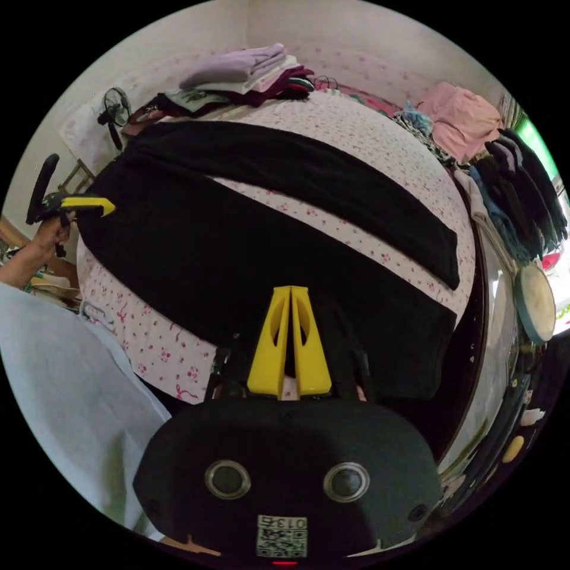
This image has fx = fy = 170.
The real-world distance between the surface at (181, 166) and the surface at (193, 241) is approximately 8.2 in.
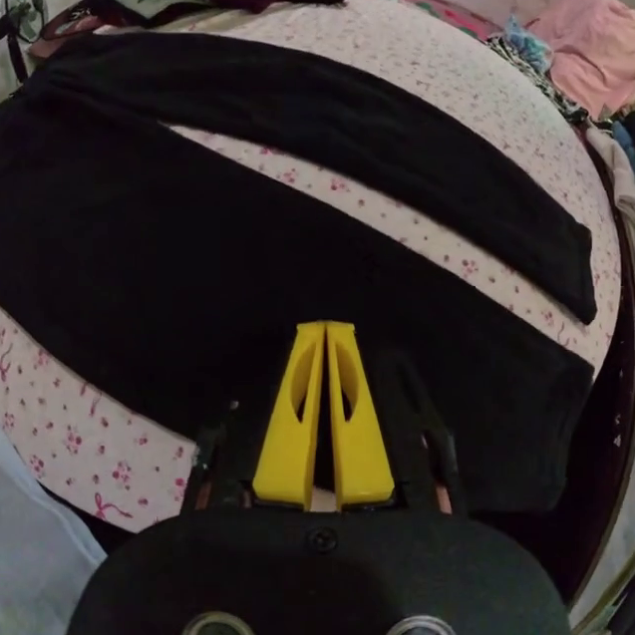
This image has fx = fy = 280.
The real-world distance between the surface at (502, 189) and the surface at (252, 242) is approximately 11.9 in.
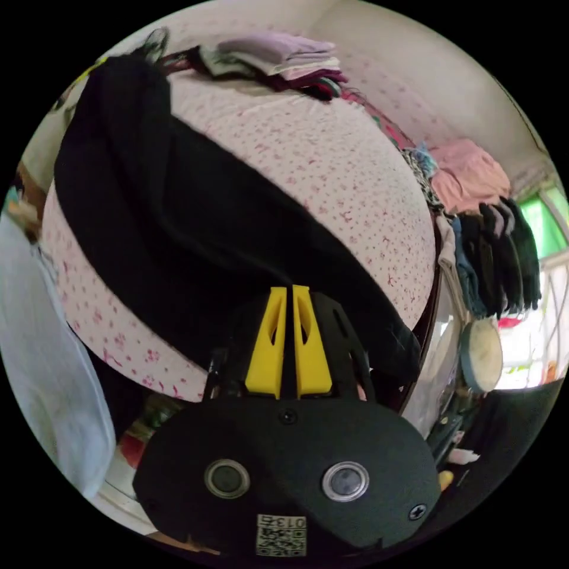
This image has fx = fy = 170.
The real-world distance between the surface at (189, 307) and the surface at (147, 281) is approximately 2.7 in.
